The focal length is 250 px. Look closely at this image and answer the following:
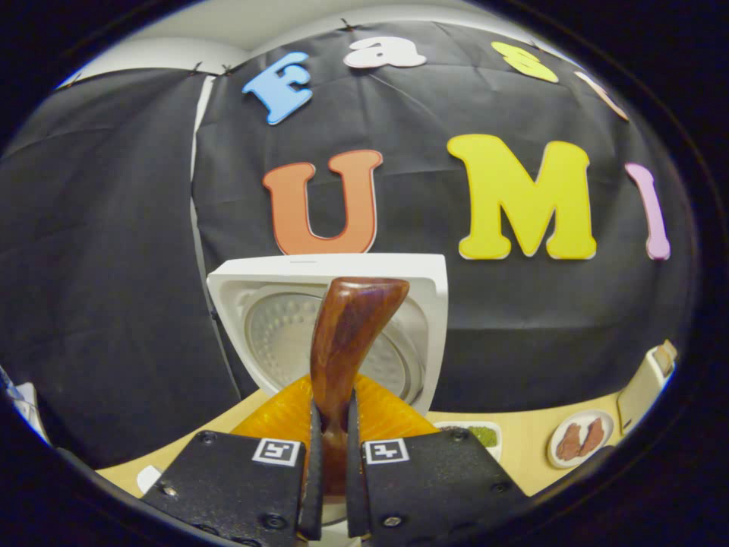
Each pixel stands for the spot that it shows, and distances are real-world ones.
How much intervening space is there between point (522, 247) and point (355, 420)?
0.502 meters

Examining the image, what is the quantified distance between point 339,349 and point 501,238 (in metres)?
0.477

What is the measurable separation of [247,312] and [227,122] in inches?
30.41

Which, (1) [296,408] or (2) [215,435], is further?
(1) [296,408]

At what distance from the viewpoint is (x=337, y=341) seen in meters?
0.085

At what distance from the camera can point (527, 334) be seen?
450mm

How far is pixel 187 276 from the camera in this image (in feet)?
1.970

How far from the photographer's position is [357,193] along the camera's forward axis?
50.8cm

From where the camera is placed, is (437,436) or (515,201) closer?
(437,436)

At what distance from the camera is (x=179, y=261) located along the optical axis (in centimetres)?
57.6

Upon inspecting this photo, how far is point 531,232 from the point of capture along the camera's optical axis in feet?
1.370

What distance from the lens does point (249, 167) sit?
1.853ft

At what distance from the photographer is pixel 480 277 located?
47.0 centimetres

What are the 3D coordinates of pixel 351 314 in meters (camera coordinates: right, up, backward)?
(-0.004, -0.016, -0.083)

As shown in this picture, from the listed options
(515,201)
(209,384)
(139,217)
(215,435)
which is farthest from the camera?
(209,384)

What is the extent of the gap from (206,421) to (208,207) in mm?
853

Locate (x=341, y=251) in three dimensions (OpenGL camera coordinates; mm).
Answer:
(-51, 55, -542)

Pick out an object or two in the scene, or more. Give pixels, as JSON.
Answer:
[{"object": "tall white container", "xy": [645, 384]}]
